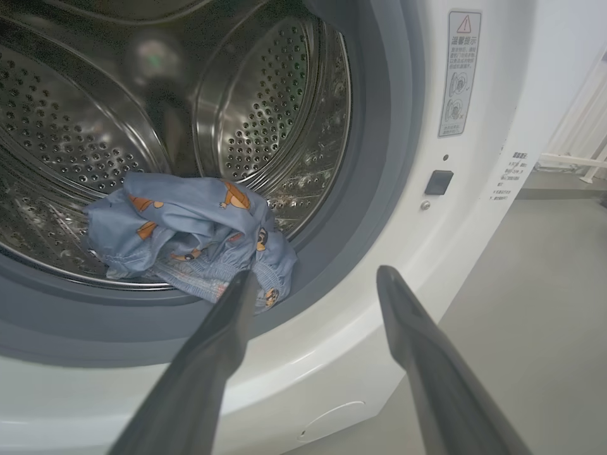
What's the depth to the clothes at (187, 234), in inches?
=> roughly 11.1 in
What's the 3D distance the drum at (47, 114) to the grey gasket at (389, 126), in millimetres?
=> roughly 480 mm
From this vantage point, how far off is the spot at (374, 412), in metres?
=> roughly 0.490 m
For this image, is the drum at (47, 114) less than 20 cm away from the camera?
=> no
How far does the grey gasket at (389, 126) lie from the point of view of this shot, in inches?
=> roughly 8.2 in
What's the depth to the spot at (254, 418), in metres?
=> roughly 0.327 m
